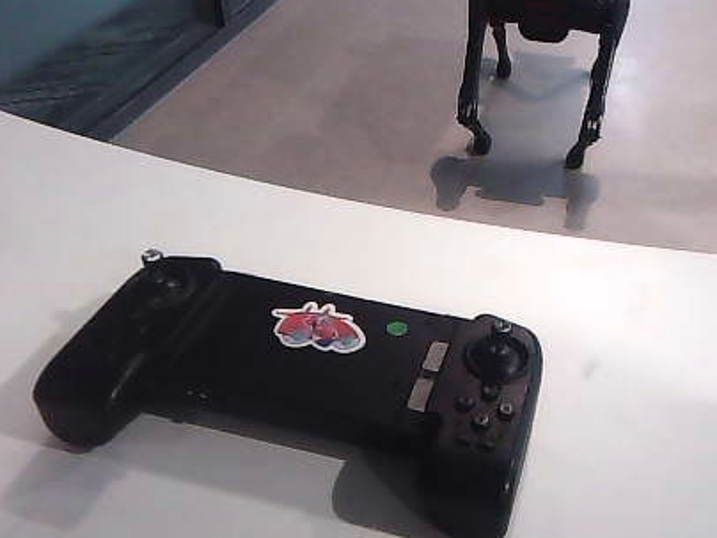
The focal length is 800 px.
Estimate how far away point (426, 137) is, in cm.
195.3
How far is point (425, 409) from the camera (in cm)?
34.8
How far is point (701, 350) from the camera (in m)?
0.427
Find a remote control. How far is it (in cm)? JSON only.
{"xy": [435, 387], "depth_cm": 35.5}
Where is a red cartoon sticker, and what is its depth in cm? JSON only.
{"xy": [315, 325], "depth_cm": 39.4}
